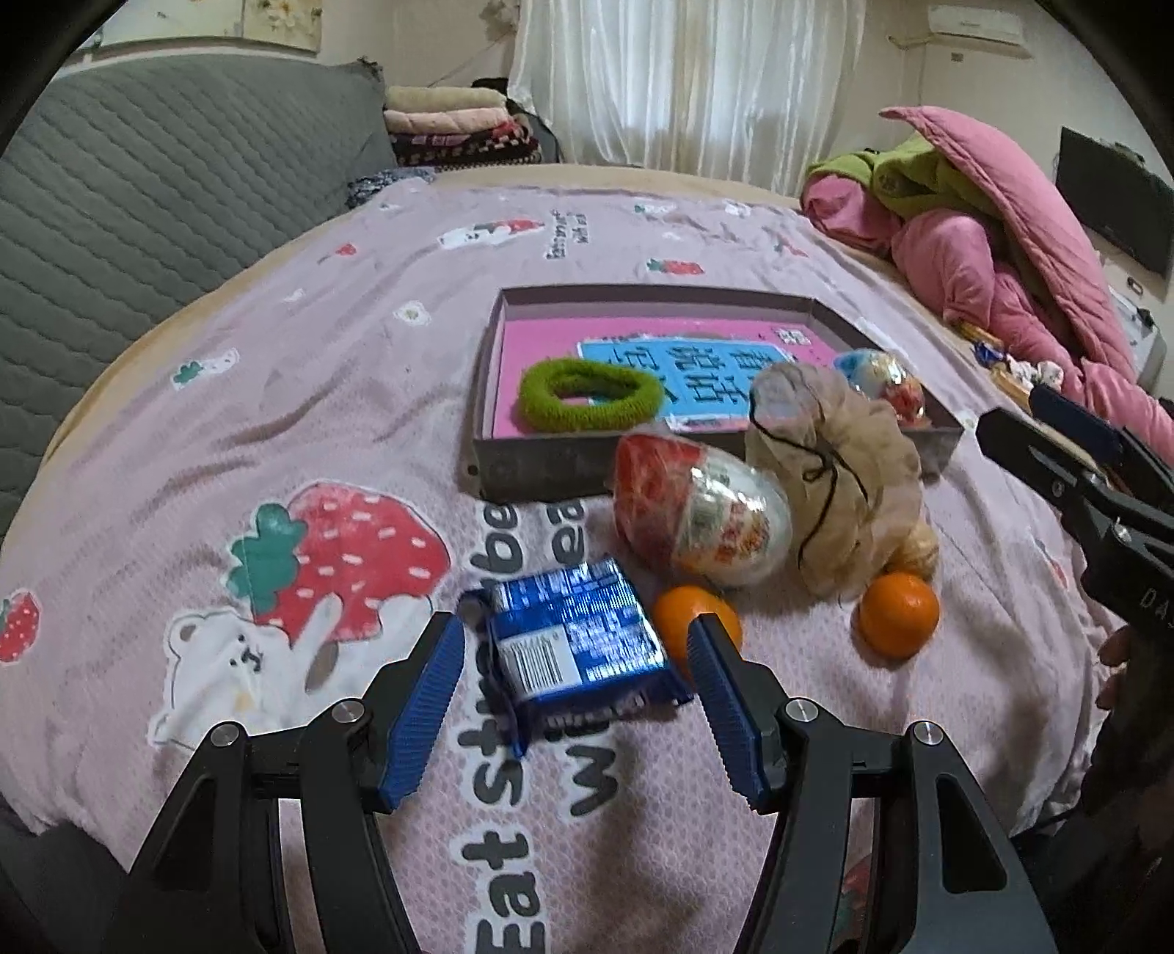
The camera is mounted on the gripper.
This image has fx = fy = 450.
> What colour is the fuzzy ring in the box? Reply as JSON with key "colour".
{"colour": "green"}
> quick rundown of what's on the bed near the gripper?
There's a shallow box, a fuzzy ring, two wrapped egg-shaped items, a tan gauzy bundle tied with black cord, a shiny packet with a barcode and some small round fruit.
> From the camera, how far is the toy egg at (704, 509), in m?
About 0.156 m from the camera.
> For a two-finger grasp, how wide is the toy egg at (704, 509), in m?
0.051 m wide.
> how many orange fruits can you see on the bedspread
two
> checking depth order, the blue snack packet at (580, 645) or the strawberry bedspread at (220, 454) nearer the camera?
That would be the blue snack packet.
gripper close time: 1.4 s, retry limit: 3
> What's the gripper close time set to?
1.4 s
